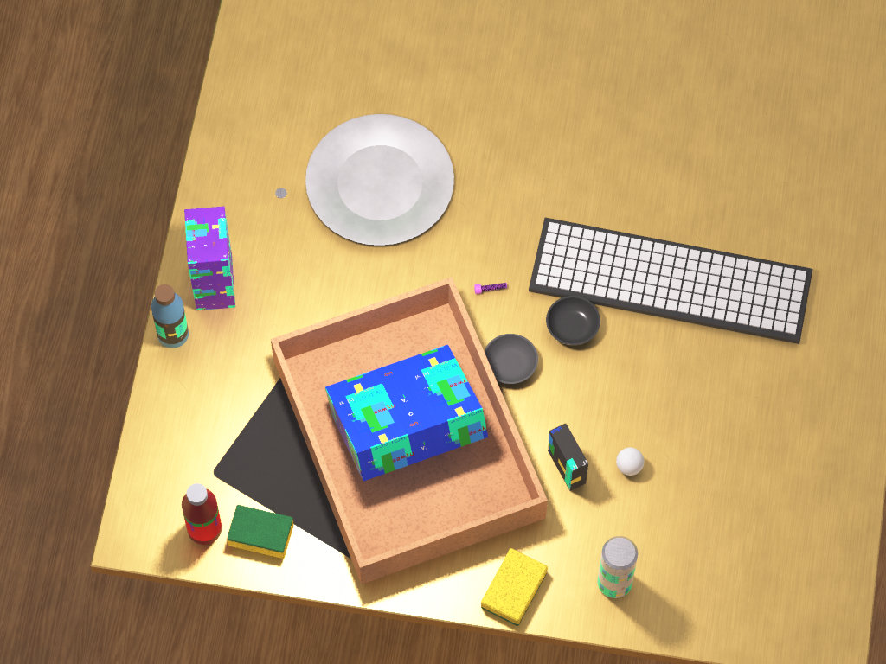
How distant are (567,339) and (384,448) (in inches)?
14.98

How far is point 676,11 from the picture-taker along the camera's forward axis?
453.7cm

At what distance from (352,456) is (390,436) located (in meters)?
0.086

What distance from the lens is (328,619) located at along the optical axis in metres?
4.932

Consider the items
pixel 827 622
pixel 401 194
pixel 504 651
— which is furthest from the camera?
pixel 504 651

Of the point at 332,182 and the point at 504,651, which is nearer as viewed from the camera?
the point at 332,182

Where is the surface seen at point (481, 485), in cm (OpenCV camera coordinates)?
(5.9, 23.5, 418.0)

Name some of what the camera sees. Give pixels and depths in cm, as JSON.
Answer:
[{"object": "bottle", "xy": [202, 514], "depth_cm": 404.2}, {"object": "can", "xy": [617, 566], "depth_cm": 398.7}]

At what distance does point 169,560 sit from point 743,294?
0.992 m

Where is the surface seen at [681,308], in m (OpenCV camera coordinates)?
(0.375, -0.037, 4.290)

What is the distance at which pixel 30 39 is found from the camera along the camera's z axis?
544.0cm

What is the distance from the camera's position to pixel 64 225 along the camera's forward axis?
207.34 inches

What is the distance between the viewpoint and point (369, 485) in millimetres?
4180

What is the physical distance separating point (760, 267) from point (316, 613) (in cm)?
113.7

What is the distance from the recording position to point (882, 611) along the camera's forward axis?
4.939 meters

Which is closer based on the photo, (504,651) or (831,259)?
(831,259)

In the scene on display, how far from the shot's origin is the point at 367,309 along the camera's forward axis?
4.225m

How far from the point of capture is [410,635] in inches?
193.67
